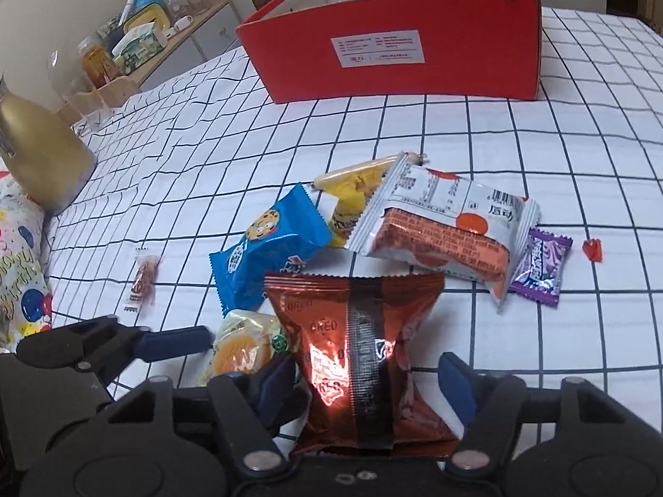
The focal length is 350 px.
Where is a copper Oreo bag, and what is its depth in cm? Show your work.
Position in the image: (350, 329)
Endpoints: (360, 278), (361, 449)
Span in pixels = sqrt((361 - 360)**2 + (449 - 278)**2) = 171 px
Actual span ~ 6.8 cm
Depth = focal length * actual span / span in pixels = 350 * 6.8 / 171 = 13.9 cm
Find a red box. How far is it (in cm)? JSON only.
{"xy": [435, 23], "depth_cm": 22.5}
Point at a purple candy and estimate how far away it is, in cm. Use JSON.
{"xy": [537, 277], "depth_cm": 18.4}
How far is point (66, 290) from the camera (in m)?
0.32
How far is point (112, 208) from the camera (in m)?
0.37
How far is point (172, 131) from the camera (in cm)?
41.2
